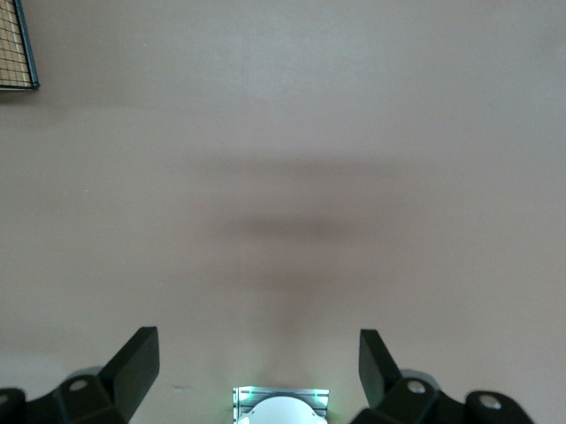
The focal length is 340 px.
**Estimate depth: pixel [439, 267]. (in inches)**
24 in.

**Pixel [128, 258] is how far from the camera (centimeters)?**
60 cm.

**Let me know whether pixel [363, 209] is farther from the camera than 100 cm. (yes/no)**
No.

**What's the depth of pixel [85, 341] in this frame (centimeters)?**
65 cm.

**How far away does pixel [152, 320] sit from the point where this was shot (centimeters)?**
64 cm.

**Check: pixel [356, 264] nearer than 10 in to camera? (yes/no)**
No.

